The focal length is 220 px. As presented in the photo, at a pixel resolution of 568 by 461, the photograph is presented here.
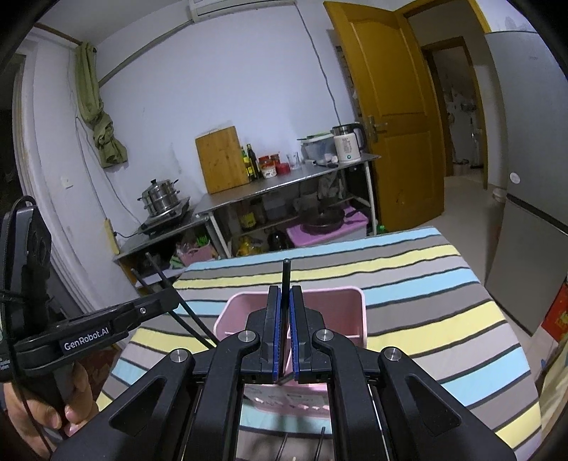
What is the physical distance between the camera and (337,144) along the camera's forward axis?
1210 millimetres

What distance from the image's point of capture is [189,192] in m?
1.522

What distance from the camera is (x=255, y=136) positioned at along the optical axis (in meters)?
1.463

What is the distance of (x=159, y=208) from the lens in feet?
3.972

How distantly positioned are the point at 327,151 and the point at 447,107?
103.93 inches

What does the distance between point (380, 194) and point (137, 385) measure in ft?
5.372

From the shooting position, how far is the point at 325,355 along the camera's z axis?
7.1 centimetres

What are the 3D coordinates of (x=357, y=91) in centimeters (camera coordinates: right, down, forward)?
(50.0, -98.1, 115.4)

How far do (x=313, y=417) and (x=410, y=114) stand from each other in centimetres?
182.2

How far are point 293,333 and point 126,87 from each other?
1993 mm

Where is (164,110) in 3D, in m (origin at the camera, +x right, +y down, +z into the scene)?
(-0.873, -0.951, 1.242)

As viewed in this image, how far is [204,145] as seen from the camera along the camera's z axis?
4.585ft

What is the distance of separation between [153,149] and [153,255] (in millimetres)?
791

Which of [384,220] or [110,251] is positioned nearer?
[110,251]

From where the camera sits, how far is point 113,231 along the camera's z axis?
1110mm

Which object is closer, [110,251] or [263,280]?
[263,280]

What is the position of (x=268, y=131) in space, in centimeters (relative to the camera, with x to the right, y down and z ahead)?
(-10.1, -78.5, 146.4)

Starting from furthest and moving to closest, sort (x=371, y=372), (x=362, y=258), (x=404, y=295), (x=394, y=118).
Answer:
(x=394, y=118) → (x=362, y=258) → (x=404, y=295) → (x=371, y=372)

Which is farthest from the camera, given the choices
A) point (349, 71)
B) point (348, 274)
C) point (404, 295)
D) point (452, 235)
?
point (452, 235)

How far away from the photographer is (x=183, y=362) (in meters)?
0.061

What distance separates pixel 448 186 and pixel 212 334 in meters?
3.074

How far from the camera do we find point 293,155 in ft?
4.791

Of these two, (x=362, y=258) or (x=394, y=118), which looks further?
(x=394, y=118)
